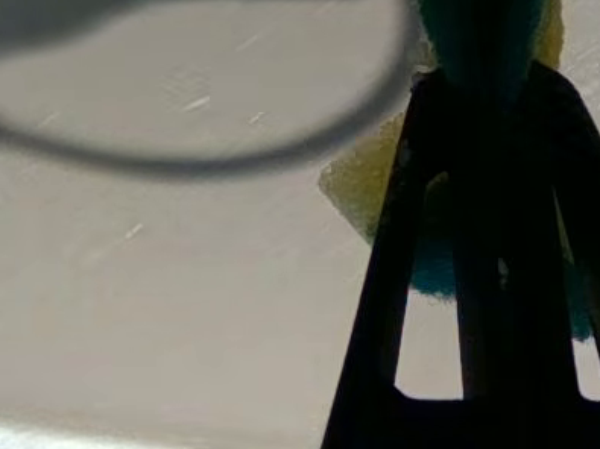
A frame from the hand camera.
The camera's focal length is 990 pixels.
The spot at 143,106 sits 262 millimetres from the camera.
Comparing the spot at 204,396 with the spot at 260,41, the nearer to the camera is the spot at 260,41.
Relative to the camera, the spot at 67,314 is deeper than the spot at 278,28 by 43 millimetres.
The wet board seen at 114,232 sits 280 millimetres from the camera.
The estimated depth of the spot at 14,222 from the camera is 280 millimetres.
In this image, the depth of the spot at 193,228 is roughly 277 millimetres.
